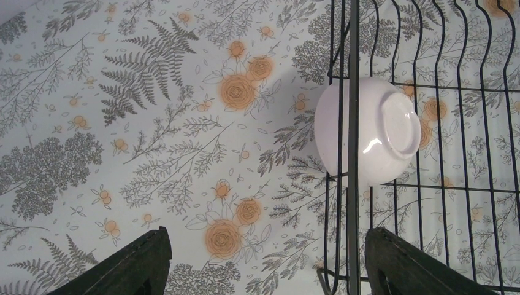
the white bowl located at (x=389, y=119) distance from lens = 9 inches
hand lateral shift for the white bowl = Right 4 inches
